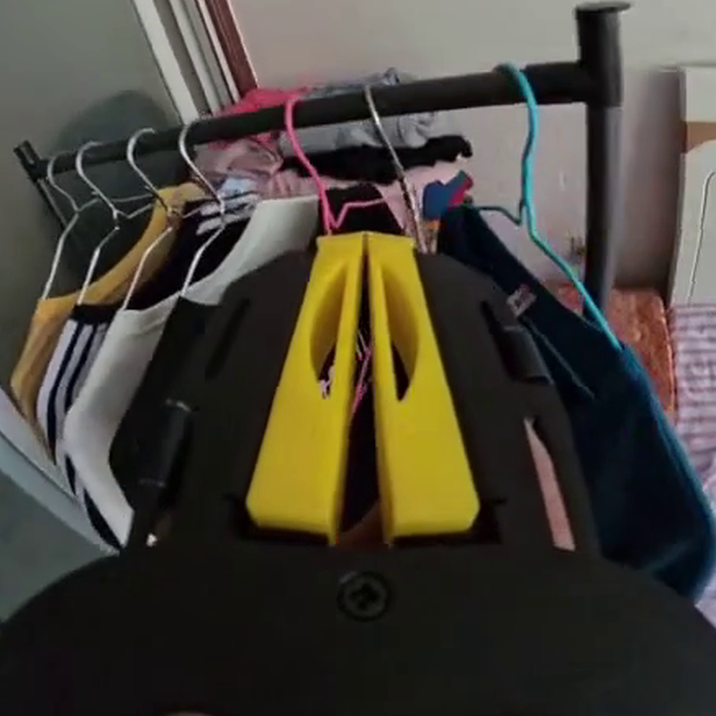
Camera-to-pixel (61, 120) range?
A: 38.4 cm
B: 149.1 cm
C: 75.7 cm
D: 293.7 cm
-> C
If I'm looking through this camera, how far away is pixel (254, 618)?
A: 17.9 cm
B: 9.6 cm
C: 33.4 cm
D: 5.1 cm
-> D
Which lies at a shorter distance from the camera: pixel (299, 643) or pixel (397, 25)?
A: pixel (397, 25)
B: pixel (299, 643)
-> B
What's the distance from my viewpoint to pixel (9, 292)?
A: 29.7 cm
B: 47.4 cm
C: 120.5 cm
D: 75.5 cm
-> D
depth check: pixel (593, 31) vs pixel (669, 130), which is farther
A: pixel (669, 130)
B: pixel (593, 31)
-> A
